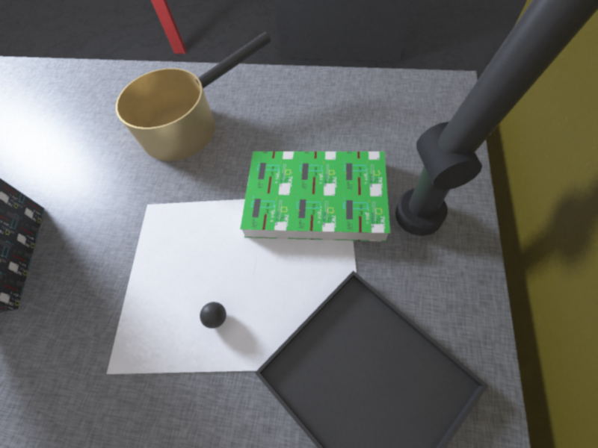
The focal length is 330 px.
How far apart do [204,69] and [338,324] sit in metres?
0.69

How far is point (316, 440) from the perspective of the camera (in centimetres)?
41.7

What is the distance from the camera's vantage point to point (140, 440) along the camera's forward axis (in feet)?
1.47

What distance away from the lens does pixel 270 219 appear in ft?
1.83

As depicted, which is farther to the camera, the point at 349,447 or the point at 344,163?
the point at 344,163

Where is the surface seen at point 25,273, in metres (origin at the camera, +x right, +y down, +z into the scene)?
(-0.483, 0.088, 0.578)

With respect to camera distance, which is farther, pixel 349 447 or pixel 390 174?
pixel 390 174

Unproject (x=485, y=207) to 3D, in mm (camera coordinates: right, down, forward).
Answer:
(327, -28, 576)

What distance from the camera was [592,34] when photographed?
430 mm

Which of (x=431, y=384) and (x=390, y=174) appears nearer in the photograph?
(x=431, y=384)

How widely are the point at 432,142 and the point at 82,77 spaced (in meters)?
0.88

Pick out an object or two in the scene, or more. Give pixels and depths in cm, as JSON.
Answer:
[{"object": "book", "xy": [317, 196], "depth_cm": 57.3}, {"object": "tray", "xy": [369, 375], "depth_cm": 46.0}, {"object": "ball", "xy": [212, 315], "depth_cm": 48.2}, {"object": "pot", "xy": [172, 102], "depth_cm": 74.8}]

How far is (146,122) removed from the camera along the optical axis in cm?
73.3

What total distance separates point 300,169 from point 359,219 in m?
0.15

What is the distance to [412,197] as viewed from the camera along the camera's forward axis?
528mm

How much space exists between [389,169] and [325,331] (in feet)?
1.07

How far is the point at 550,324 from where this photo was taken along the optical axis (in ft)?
1.50

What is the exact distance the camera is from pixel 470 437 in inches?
16.57
